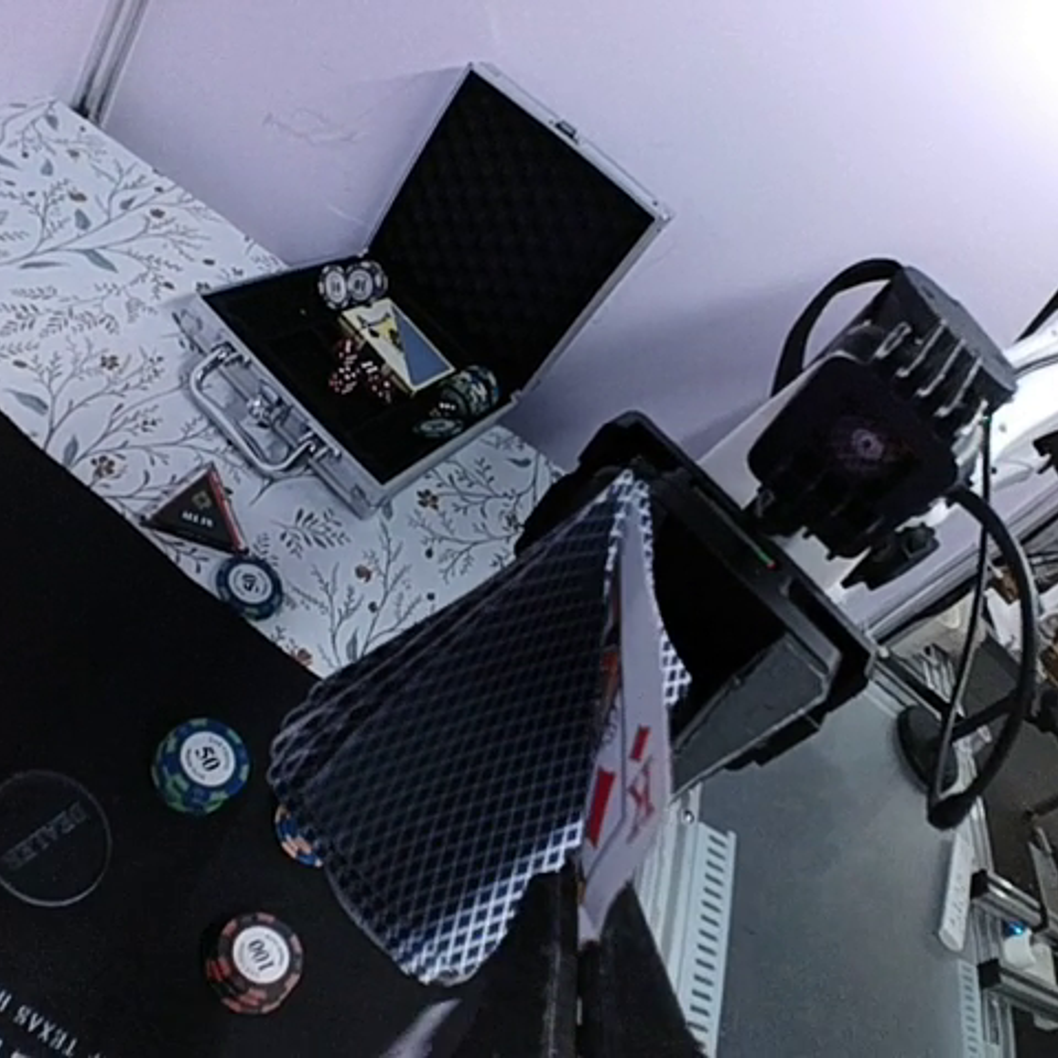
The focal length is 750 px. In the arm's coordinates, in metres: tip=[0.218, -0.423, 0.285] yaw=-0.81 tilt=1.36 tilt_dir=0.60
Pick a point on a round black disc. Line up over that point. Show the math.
Round black disc: at (45, 836)
Going straight down, the gripper lands at: (451, 952)
Gap right in the picture ≈ -0.086 m
Gap up in the picture ≈ 0.061 m
Picture right, in the arm's axes = (cos(yaw), sin(yaw)) = (cos(-0.81), sin(-0.81)) = (0.689, -0.724)
Picture up, in the arm's axes = (-sin(yaw), cos(yaw)) = (0.724, 0.689)
Move = gap right · picture right + gap up · picture up = -0.086 · (0.689, -0.724) + 0.061 · (0.724, 0.689) = (-0.015, 0.104) m
Target = tip + move = (0.218, -0.423) + (-0.015, 0.104) = (0.203, -0.319) m
Length of the move = √((-0.015)² + 0.104²) = 0.105 m
Already lined up (within 0.02 m)? 0.105 ≥ 0.02, so no
